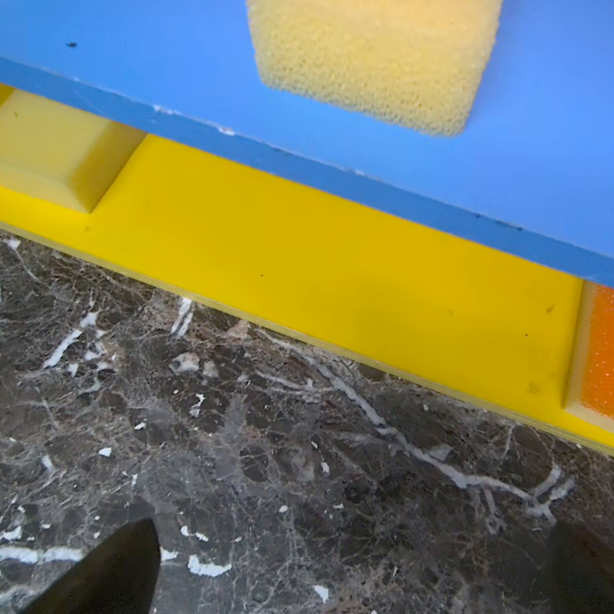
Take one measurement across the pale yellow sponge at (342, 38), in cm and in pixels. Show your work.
Actual size ≈ 6.8 cm
Opposite edges: (252, 38), (494, 38)
Size in pixels = 494 - 252 = 242 px
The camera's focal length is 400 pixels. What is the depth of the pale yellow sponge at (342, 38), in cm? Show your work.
Distance = focal length × actual size / size in pixels = 400 × 6.8 / 242 = 11.2 cm
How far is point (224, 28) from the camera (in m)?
0.141
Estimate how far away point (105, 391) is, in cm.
23.1
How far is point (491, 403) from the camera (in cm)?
23.5
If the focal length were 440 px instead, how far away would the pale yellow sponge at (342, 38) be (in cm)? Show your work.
Distance = focal length × actual size / size in pixels = 440 × 6.8 / 242 = 12.4 cm
